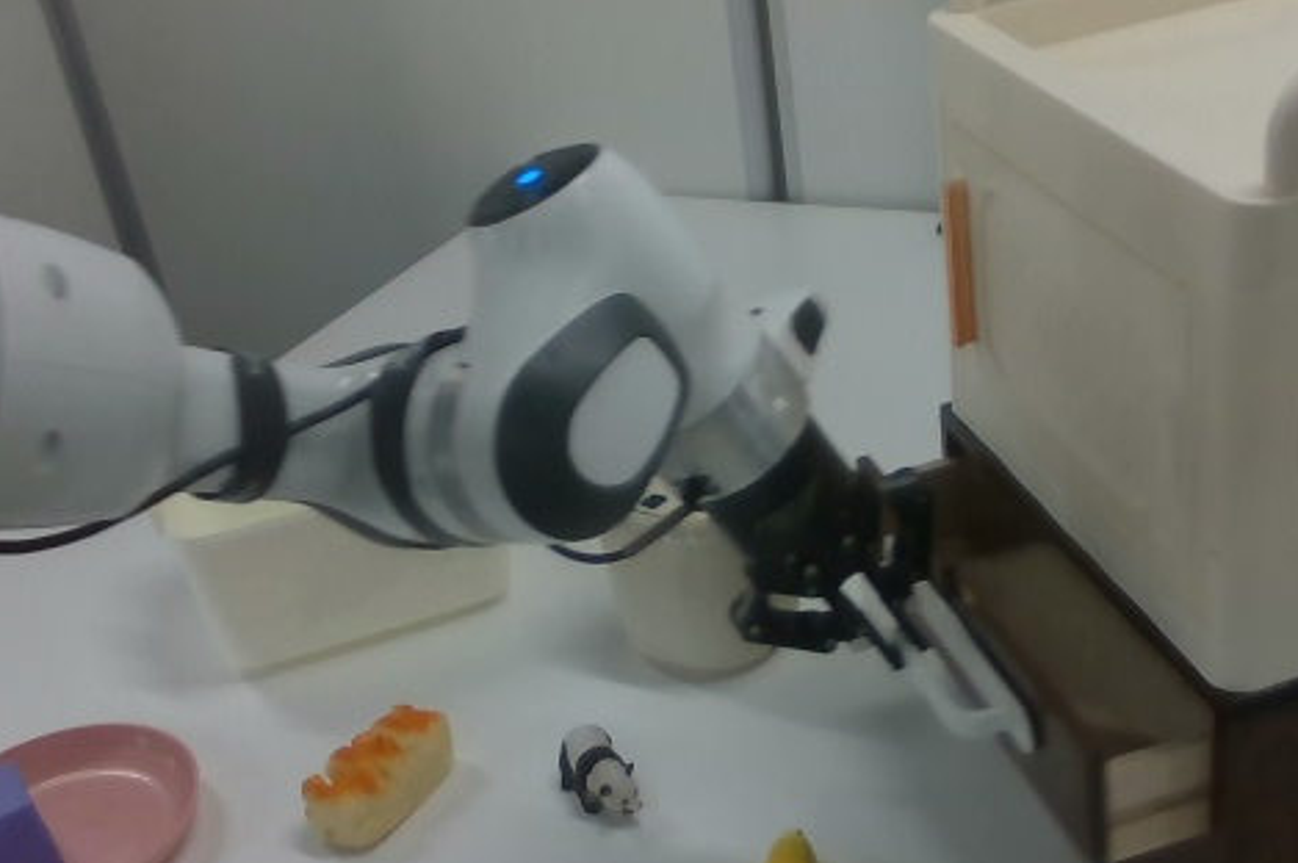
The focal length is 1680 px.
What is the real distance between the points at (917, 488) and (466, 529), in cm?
26.1
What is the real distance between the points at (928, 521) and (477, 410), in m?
0.29
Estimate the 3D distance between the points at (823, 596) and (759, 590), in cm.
3.4
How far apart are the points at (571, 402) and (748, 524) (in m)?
0.17
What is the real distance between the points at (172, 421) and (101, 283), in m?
0.05
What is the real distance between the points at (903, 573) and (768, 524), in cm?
11.1
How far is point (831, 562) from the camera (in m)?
0.90
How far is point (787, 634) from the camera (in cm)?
91.0
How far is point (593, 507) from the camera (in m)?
0.73
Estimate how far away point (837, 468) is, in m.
0.86
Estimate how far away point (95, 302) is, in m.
0.56
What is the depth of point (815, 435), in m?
0.84
